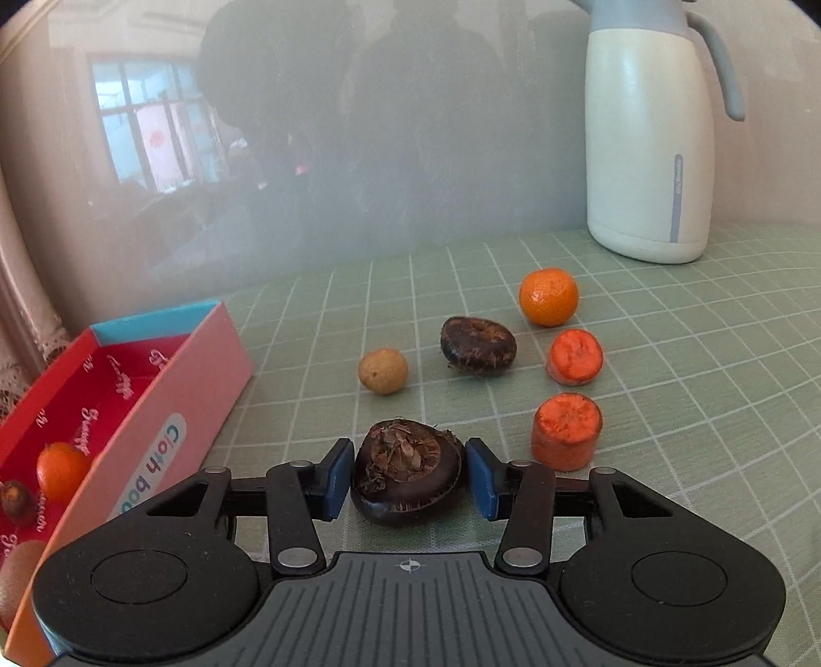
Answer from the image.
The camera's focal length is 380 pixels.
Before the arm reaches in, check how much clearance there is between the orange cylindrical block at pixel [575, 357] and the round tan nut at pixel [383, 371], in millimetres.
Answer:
78
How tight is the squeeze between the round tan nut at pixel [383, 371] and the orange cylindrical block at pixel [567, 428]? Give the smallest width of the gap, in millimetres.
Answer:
79
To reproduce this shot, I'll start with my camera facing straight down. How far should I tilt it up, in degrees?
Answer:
56
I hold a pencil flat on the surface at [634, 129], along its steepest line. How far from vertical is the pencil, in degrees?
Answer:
6
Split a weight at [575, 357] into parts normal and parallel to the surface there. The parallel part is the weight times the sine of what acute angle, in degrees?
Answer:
31
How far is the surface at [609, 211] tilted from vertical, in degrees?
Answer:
1
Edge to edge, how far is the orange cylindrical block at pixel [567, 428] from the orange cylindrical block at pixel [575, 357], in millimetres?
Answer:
28
